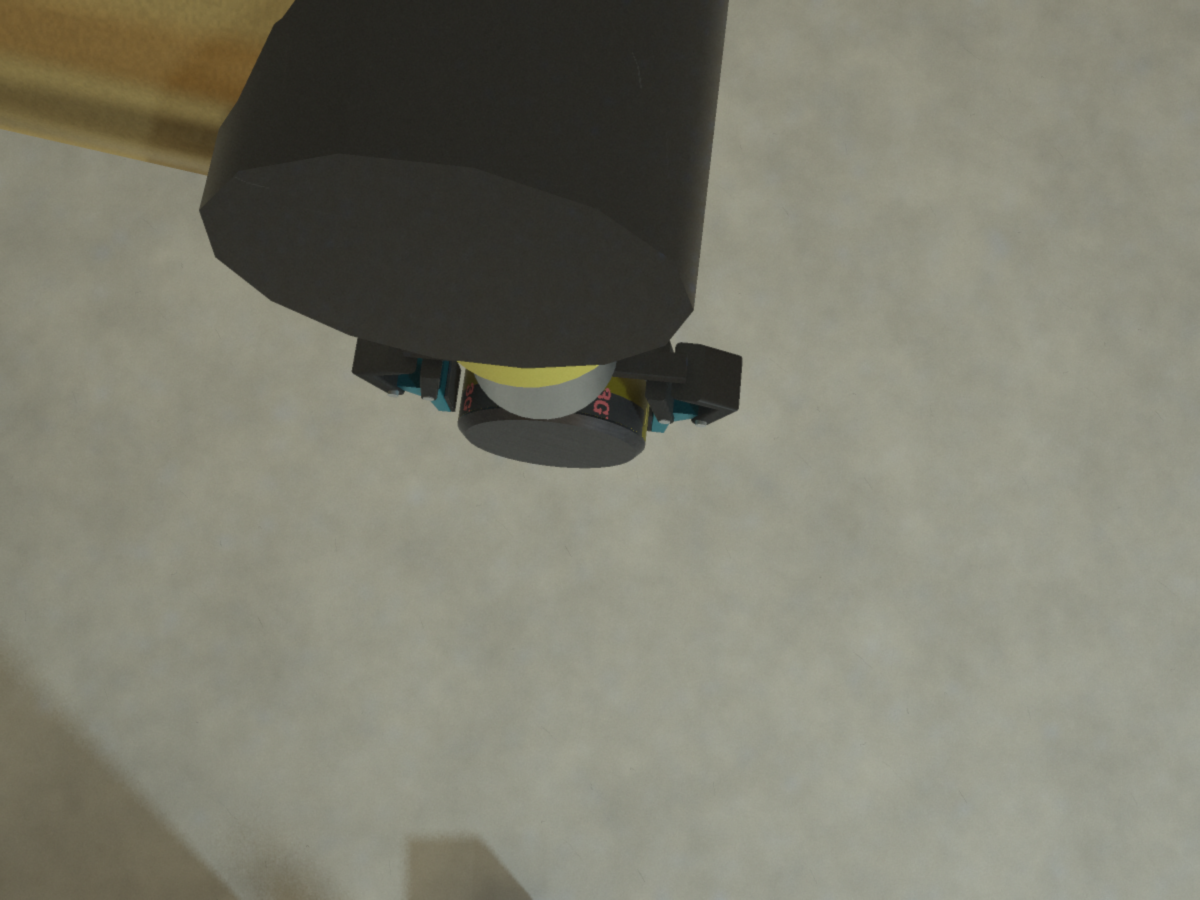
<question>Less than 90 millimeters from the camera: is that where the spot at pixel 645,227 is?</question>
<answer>No.</answer>
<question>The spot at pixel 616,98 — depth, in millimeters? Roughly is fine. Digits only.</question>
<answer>192</answer>
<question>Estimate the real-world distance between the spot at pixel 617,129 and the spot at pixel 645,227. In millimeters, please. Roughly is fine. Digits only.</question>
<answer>18</answer>
